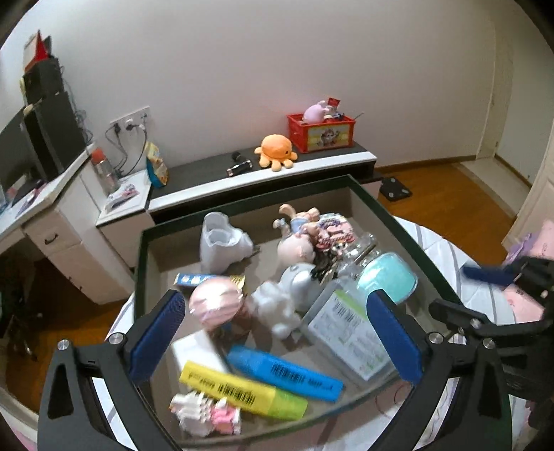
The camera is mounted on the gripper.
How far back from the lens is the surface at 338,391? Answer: 13.9 cm
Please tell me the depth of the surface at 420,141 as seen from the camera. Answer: 155.0 cm
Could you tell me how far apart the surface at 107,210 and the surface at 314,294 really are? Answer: 107.9 cm
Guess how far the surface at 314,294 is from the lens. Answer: 17.6 cm
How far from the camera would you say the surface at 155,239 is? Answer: 23.7 cm
